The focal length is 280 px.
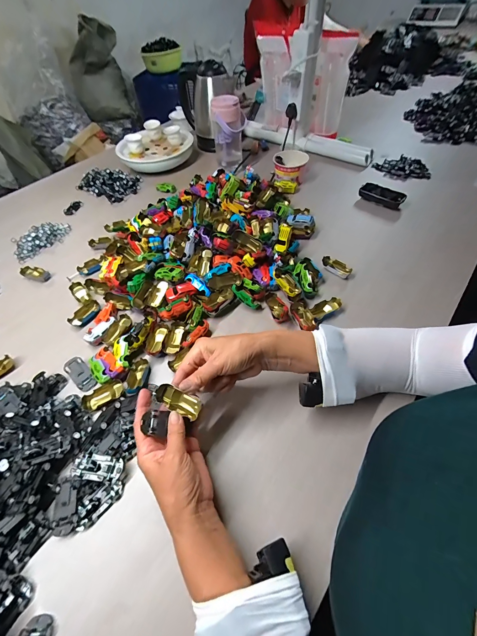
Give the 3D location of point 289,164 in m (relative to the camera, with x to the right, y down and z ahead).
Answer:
(0.148, -0.441, 0.791)

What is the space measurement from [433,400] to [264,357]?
0.185m

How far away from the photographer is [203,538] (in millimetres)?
279

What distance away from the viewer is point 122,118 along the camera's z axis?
1947 millimetres

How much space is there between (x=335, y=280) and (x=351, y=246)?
18.5 cm

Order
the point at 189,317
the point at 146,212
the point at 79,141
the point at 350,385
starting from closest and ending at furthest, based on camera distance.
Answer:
the point at 350,385
the point at 189,317
the point at 146,212
the point at 79,141

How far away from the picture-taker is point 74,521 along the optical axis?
0.341 metres

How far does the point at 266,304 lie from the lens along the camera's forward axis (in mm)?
537

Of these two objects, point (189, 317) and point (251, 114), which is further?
point (251, 114)

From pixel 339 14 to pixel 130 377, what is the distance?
5.311 ft

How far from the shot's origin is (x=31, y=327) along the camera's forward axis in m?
0.554

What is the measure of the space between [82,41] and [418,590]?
8.912 ft

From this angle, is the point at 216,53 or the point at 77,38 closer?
the point at 77,38

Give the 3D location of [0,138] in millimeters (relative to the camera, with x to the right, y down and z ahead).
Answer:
(-1261, -953, 1461)

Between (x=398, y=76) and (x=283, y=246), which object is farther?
(x=398, y=76)

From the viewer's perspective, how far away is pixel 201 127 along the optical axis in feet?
3.056

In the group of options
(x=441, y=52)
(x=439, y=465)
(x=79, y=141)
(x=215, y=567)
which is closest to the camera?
(x=439, y=465)

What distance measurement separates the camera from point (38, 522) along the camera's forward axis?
34.1cm

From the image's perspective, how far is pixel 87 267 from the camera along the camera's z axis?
2.086 ft

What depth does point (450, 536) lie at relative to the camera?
0.178 meters

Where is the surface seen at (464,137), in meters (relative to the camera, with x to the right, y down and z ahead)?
(0.612, -0.488, 0.747)

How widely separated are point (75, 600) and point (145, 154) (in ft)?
3.391

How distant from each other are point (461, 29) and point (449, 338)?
1.120 m
